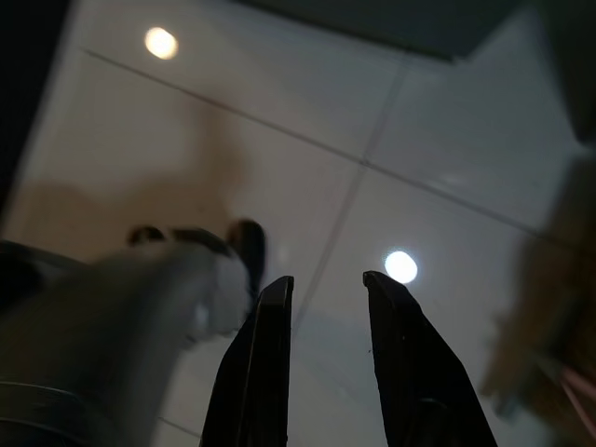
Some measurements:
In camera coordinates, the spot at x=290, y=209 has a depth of 633 millimetres.
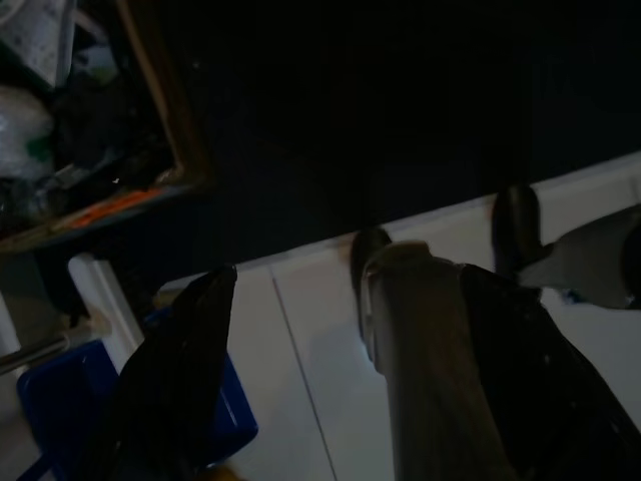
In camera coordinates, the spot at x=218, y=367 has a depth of 95 millimetres.
